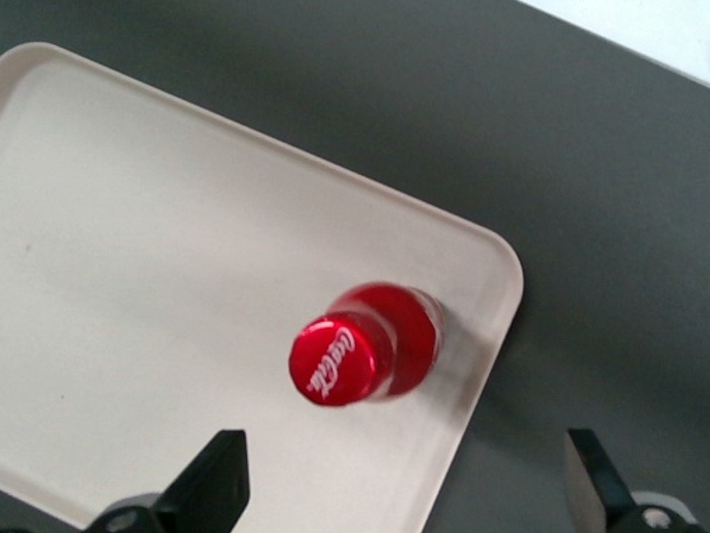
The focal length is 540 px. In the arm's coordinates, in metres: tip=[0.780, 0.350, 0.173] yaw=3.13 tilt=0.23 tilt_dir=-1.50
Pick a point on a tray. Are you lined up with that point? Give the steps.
Tray: pixel (162, 244)
Going straight down, the gripper lands at: (420, 386)
Offset right in the image ≈ -0.171 m
Offset up in the image ≈ 0.084 m
Image right, in the arm's axes = (cos(yaw), sin(yaw)) = (cos(3.13), sin(3.13)) = (-1.000, 0.012)
Image up, in the arm's axes = (-sin(yaw), cos(yaw)) = (-0.012, -1.000)
Move = offset right × image right + offset up × image up = -0.171 × (-1.000, 0.012) + 0.084 × (-0.012, -1.000) = (0.170, -0.086) m
New position = tip + move = (0.780, 0.350) + (0.170, -0.086) = (0.950, 0.264) m
Length of the move = √(0.170² + (-0.086)²) = 0.191 m
Lined up (within 0.02 m)? 0.191 ≥ 0.02, so no
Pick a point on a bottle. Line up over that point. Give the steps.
Bottle: pixel (373, 346)
Going straight down, the gripper lands at: (420, 386)
Offset right in the image ≈ -0.013 m
Offset up in the image ≈ 0.025 m
Image right, in the arm's axes = (cos(yaw), sin(yaw)) = (cos(3.13), sin(3.13)) = (-1.000, 0.012)
Image up, in the arm's axes = (-sin(yaw), cos(yaw)) = (-0.012, -1.000)
Move = offset right × image right + offset up × image up = -0.013 × (-1.000, 0.012) + 0.025 × (-0.012, -1.000) = (0.013, -0.025) m
New position = tip + move = (0.780, 0.350) + (0.013, -0.025) = (0.793, 0.325) m
Length of the move = √(0.013² + (-0.025)²) = 0.028 m
Lined up before moving (within 0.02 m)? 0.028 ≥ 0.02, so no
